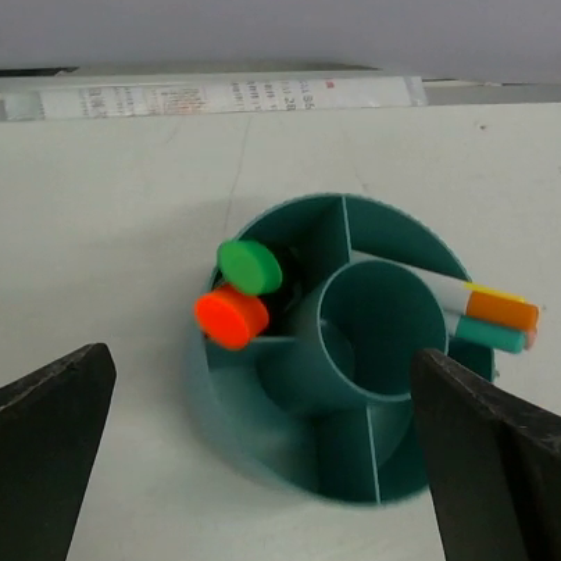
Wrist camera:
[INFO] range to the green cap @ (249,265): 22.4cm
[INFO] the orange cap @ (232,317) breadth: 3.1cm
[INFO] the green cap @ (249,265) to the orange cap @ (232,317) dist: 2.3cm
